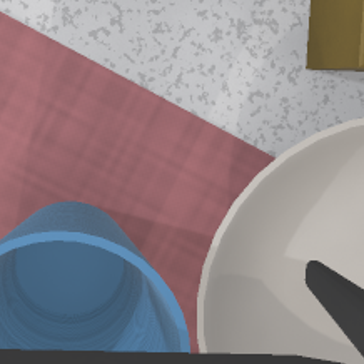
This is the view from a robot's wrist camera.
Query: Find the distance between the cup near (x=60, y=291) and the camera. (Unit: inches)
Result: About 11.2 in
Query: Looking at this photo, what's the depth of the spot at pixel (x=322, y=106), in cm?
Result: About 29.5 cm
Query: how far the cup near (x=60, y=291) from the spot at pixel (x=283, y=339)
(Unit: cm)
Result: About 11.3 cm
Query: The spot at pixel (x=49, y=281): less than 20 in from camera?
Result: Yes
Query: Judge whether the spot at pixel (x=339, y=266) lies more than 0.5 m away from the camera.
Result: No
